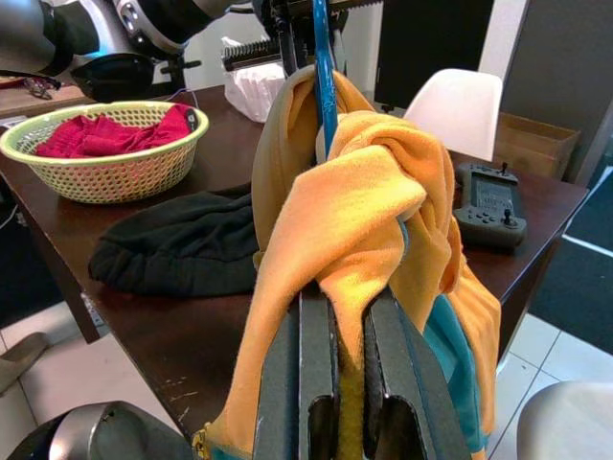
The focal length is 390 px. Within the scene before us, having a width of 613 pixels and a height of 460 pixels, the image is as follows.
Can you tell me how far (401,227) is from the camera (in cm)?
9.0

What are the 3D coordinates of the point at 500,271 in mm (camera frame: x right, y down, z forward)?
(236, 56, 468)

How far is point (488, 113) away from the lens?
1006 mm

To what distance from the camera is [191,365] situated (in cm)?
35.1

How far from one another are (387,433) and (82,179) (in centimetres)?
59.1

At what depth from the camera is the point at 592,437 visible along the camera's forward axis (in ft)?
1.998

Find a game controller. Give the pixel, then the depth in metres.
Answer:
(488,205), 0.542 metres

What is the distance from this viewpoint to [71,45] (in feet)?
0.998

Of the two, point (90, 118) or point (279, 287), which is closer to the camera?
point (279, 287)

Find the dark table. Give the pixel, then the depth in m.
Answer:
[145, 321], 0.390 m

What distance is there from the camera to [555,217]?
57.0 centimetres

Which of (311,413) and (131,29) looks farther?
(131,29)

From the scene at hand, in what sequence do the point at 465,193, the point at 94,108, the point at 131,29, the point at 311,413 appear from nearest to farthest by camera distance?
1. the point at 311,413
2. the point at 131,29
3. the point at 465,193
4. the point at 94,108

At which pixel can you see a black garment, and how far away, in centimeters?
(173,253), 44.6 centimeters

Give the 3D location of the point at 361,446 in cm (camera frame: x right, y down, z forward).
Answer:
(1.1, 4.1, 7.3)

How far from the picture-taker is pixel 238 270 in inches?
17.26

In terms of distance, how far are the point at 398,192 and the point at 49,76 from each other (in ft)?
1.137

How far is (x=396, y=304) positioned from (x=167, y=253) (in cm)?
40.2

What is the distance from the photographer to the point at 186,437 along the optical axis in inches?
12.04

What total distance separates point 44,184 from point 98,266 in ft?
1.127
